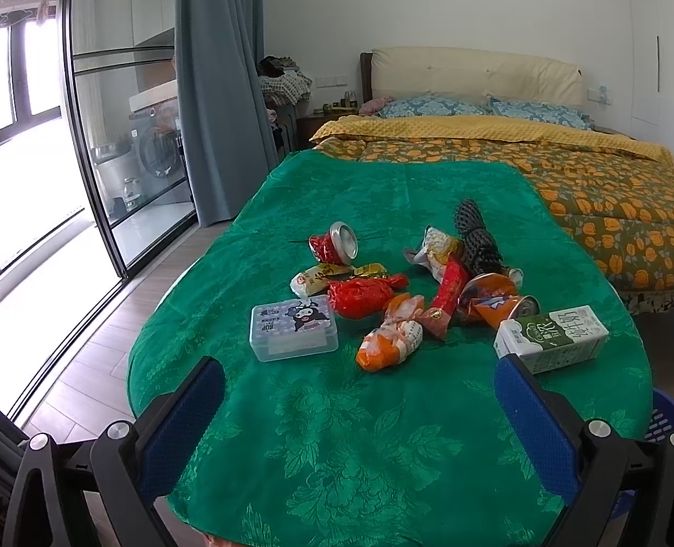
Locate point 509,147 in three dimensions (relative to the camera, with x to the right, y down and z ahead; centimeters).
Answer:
(64.1, -47.6, 105.8)

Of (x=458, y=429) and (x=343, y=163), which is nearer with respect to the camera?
(x=458, y=429)

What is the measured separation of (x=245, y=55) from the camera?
1750mm

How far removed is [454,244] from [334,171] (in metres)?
0.526

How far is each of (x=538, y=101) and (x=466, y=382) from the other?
2.503 meters

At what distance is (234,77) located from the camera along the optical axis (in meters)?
1.690

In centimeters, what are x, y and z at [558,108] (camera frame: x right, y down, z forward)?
(159.3, -121.0, 178.9)

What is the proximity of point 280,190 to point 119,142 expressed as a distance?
2500 millimetres

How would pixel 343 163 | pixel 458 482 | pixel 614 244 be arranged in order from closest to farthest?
pixel 458 482 < pixel 614 244 < pixel 343 163

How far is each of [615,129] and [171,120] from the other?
11.854ft

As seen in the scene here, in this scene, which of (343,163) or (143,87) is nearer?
(343,163)

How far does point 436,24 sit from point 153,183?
2521 mm

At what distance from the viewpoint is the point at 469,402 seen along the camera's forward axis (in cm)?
26.3

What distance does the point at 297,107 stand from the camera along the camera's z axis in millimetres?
2362

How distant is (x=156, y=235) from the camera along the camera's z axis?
183.7 centimetres

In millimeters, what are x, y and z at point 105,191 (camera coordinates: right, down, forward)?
(-2070, -715, 2352)

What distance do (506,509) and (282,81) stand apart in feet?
8.330

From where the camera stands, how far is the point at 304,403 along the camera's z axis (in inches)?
11.30

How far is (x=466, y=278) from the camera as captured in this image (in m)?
0.380

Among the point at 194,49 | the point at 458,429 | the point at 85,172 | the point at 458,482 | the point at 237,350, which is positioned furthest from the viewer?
the point at 194,49

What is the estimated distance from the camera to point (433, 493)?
19.8 centimetres

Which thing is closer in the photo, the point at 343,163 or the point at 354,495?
the point at 354,495

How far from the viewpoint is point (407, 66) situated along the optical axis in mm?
2037
